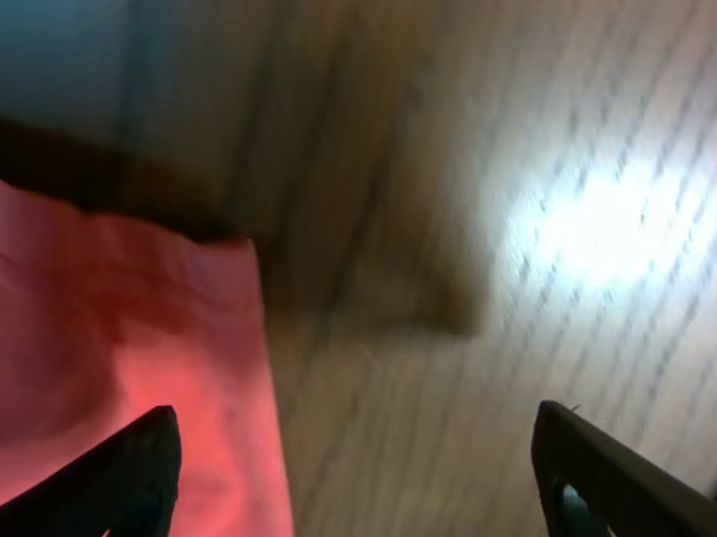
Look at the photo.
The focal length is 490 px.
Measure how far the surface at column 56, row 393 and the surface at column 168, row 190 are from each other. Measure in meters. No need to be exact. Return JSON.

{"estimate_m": 0.05}

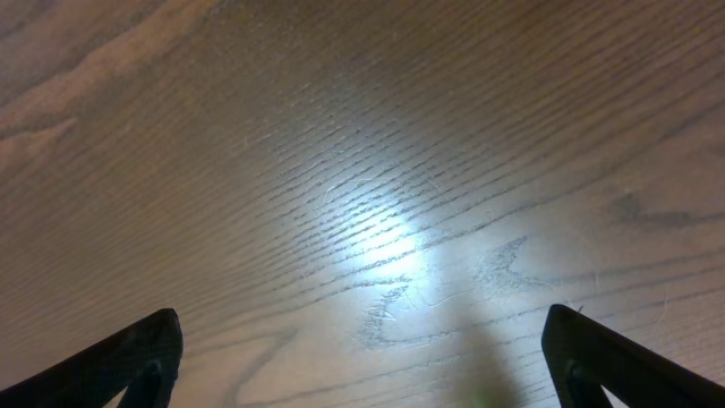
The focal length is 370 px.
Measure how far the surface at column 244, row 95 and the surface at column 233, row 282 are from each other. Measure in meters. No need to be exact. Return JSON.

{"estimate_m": 0.12}

